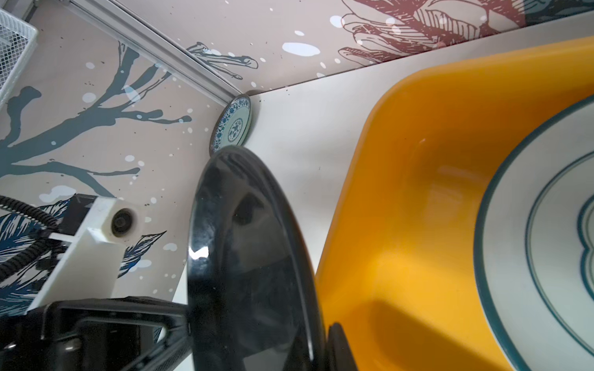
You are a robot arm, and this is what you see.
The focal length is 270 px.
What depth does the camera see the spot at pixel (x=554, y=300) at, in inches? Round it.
I'd estimate 5 inches.

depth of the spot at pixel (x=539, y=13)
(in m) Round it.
Estimated at 0.23 meters.

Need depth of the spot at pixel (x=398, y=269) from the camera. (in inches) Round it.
9 inches, roughly.

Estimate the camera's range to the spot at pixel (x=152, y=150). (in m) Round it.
Estimated at 0.57 meters.

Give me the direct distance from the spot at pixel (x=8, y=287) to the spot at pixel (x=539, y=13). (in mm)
Best guess: 783 millimeters.

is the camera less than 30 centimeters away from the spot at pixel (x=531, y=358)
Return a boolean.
true

